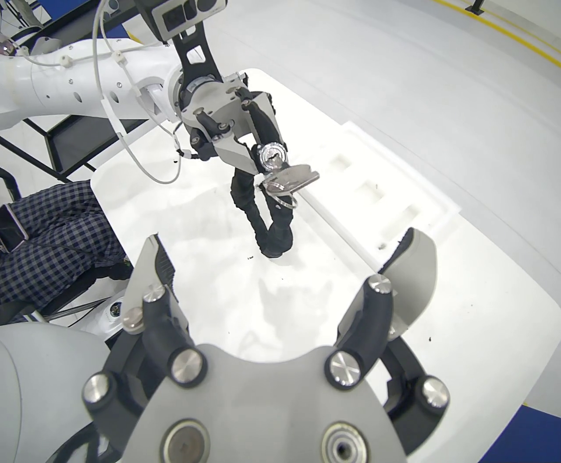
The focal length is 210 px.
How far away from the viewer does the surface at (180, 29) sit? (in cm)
16.0 centimeters
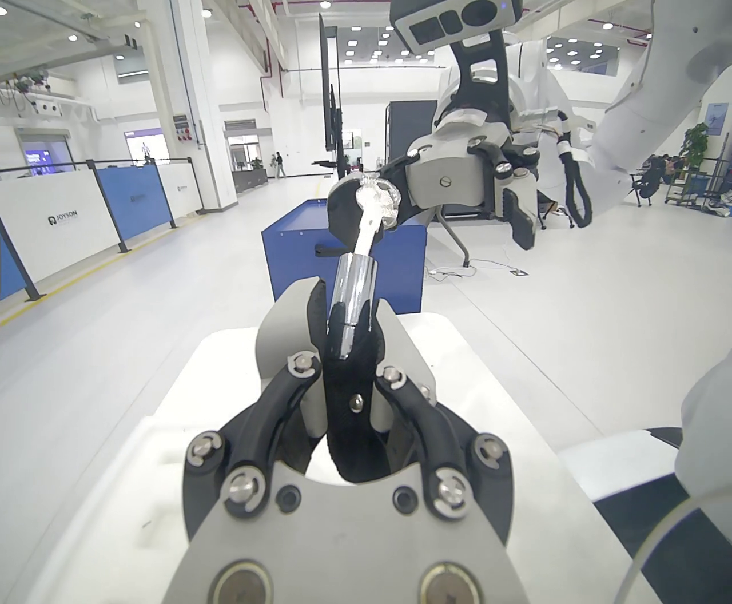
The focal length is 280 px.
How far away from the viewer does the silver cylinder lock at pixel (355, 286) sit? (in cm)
12.5 centimeters
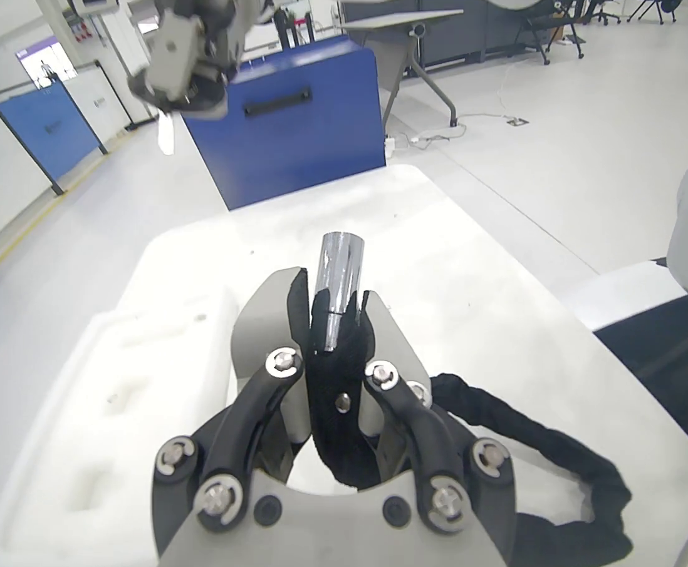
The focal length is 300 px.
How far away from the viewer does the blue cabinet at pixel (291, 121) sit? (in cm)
62.3 centimeters
